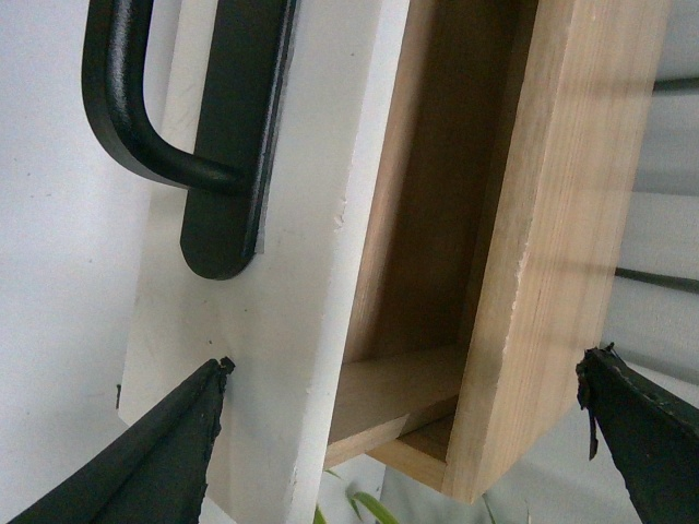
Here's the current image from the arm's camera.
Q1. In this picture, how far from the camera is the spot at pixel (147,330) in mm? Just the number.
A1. 126

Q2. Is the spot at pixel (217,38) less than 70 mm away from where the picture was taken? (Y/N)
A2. N

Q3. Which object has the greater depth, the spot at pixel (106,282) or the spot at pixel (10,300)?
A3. spot at pixel (106,282)

